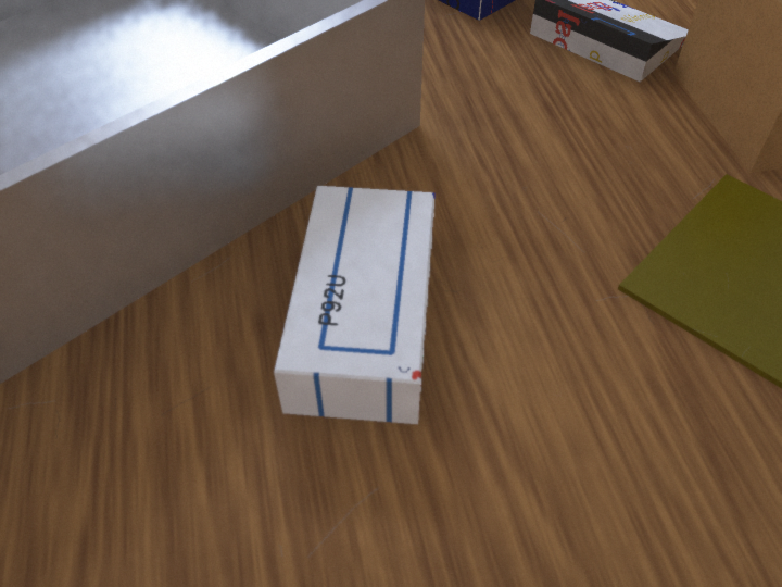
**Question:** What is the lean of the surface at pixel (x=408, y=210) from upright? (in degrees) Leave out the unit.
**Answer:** 90

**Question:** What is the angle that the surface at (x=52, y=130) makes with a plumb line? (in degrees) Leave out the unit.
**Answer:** 90

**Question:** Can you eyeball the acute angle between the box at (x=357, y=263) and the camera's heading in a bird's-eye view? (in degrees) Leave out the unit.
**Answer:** 5

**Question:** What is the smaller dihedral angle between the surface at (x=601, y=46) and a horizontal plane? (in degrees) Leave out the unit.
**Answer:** 90

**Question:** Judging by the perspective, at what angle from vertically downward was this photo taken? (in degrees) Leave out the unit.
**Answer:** 40

